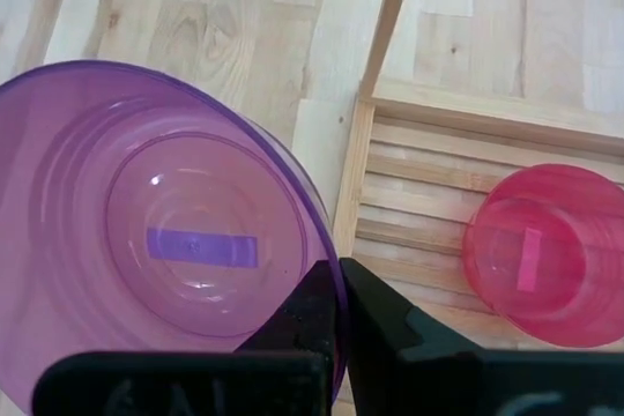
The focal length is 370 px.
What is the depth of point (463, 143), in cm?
30.2
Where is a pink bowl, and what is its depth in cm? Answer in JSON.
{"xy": [564, 257], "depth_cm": 27.9}
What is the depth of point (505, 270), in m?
0.279
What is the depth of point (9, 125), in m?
0.097
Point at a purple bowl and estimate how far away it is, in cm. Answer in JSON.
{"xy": [142, 250], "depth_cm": 13.7}
